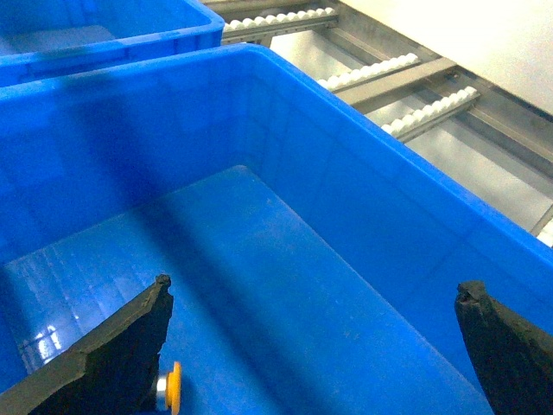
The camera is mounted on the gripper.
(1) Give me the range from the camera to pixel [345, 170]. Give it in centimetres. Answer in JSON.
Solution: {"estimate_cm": 32.3}
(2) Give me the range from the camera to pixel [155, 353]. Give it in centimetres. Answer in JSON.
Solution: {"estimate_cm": 9.3}
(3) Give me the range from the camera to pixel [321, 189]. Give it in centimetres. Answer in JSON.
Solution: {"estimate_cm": 36.1}
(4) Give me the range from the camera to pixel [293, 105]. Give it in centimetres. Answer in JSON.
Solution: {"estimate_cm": 33.9}
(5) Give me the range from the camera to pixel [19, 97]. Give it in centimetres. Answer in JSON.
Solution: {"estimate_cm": 24.8}
